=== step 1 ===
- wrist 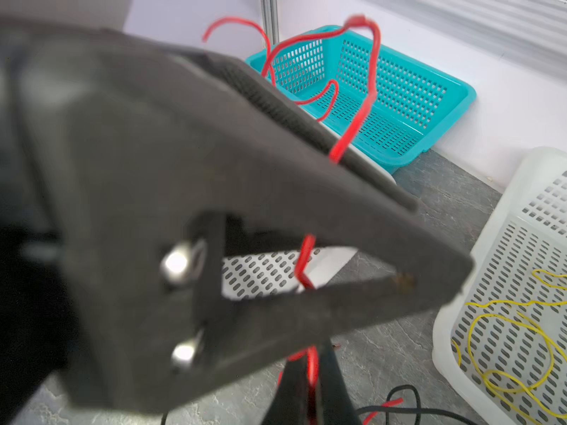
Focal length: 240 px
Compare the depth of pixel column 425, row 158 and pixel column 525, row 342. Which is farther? pixel column 425, row 158
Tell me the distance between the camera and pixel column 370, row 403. 25.4cm
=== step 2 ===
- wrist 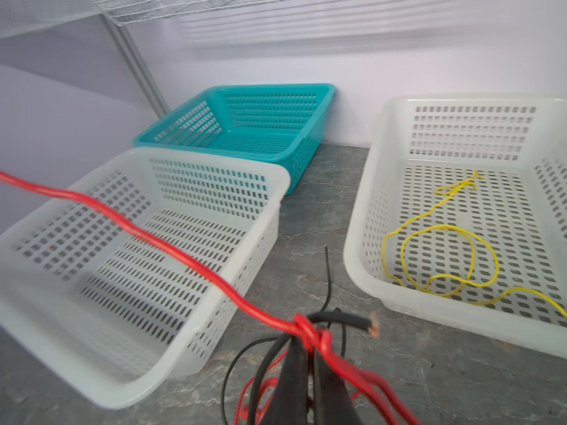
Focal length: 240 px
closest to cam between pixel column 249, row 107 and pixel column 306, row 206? pixel column 306, row 206
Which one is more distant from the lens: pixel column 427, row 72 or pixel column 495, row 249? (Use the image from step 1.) pixel column 427, row 72
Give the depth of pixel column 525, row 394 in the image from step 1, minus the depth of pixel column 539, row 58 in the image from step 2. -6.6cm
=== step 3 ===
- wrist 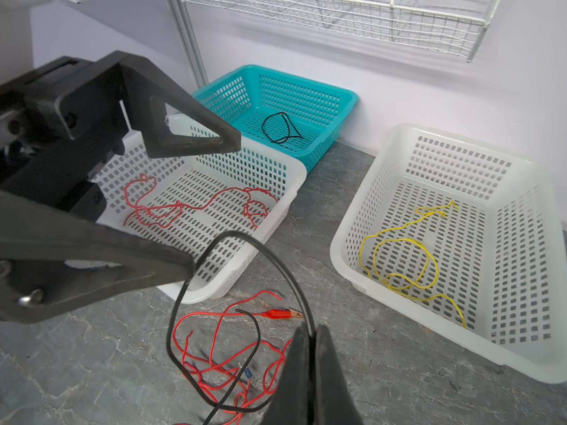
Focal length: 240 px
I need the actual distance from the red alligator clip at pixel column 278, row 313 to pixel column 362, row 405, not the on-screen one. 14.8cm
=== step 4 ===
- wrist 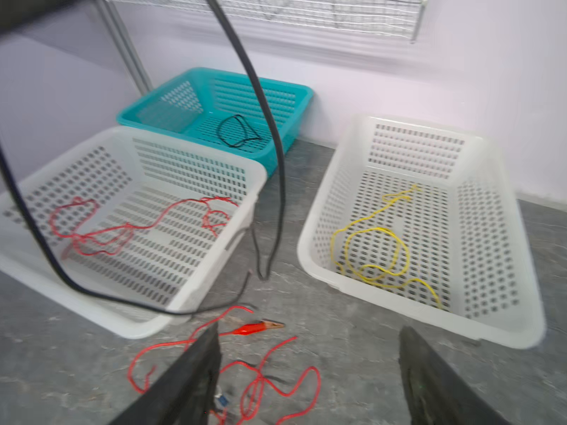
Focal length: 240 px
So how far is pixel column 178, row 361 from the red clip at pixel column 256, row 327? 27.5cm
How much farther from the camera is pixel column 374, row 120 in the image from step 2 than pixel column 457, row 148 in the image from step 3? 6.8cm
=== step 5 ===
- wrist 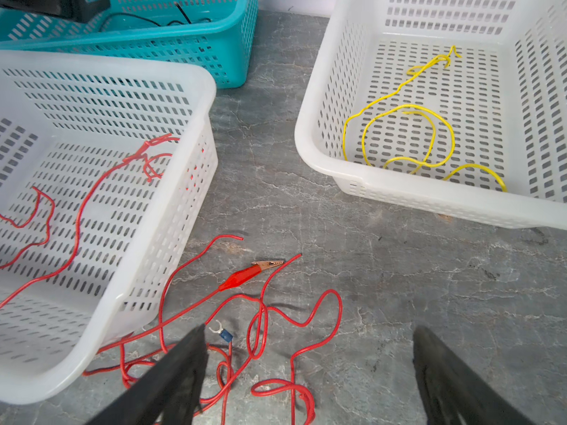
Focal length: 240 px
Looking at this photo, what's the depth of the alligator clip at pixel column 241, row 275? 24.5cm
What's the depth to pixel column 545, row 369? 18.3cm
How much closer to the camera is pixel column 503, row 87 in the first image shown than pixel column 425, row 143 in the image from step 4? 9.4cm
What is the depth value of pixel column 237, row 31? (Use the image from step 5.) 29.0cm
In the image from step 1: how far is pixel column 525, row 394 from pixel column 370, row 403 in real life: 16.9cm
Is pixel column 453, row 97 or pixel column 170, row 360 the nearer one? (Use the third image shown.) pixel column 170, row 360
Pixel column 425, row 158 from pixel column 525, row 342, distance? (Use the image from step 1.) 29.7cm
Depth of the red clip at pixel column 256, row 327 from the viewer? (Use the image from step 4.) 33.3cm
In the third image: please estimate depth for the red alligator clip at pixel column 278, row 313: 35.7cm
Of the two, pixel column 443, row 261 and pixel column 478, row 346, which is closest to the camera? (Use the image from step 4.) pixel column 478, row 346
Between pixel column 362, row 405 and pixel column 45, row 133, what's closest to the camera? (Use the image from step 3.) pixel column 45, row 133
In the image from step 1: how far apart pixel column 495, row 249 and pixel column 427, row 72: 31.1cm
